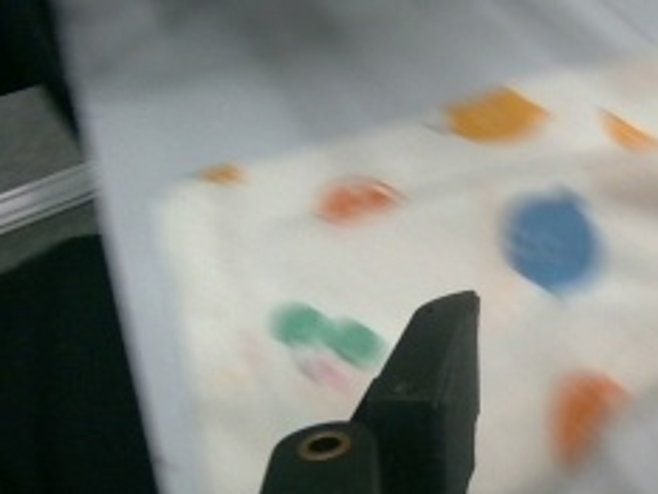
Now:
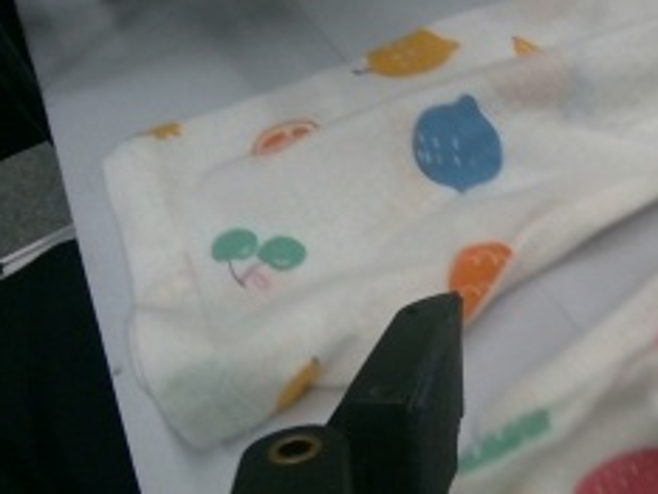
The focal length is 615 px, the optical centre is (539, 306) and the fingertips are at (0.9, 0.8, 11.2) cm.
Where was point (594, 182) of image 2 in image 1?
out of view
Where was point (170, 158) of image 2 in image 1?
[228, 210]
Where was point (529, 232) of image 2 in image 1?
[630, 357]
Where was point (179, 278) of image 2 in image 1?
[237, 359]
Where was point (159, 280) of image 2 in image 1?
[217, 361]
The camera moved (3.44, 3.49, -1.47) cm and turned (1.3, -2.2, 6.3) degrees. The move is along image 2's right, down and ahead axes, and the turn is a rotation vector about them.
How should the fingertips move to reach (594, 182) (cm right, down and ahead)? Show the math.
Same point in image 1: out of view, so can't triangulate
Depth by eye ~ 18.3 cm
Right of the camera = (x - centre x) * depth / focal length = (594 - 539) * 18.3 / 615 = 1.6 cm
Down from the camera = (y - centre y) * depth / focal length = (182 - 306) * 18.3 / 615 = -3.7 cm
From the fingertips = (right, down, depth) - fingertips = (1.6, -3.7, 18.3) - (0.9, 0.8, 11.2) = (0.7, -4.5, 7.1) cm
If I closed now, would that point be between the fingertips? no
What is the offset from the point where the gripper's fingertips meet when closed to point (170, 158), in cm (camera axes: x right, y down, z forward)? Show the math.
Same point in image 1: (228, 210)
Lens distortion: small
With the camera's turn undone = (228, 210) rotated by (-1.3, 2.2, -6.3) degrees = (250, 259)
Disparity in y = 259 - 158 = 101 px
Pixels from centre = 259 - 306 = -47 px
Depth = (focal length * move down - pixels from centre * move ahead) / disparity = (615 * 3.49 - (-47) * (-1.47)) / 101 = (2146.35 - 69.09) / 101 = 2077.26 / 101 = 20.6 cm
Right of the camera = (x - centre x) * depth / focal length = (170 - 539) * 20.6 / 615 = -12.4 cm
Down from the camera = (y - centre y) * depth / focal length = (158 - 306) * 20.6 / 615 = -5.0 cm
From the fingertips = (right, down, depth) - fingertips = (-12.4, -5.0, 20.6) - (0.9, 0.8, 11.2) = (-13.3, -5.8, 9.4) cm
If I closed now, would that point be between the fingertips? no
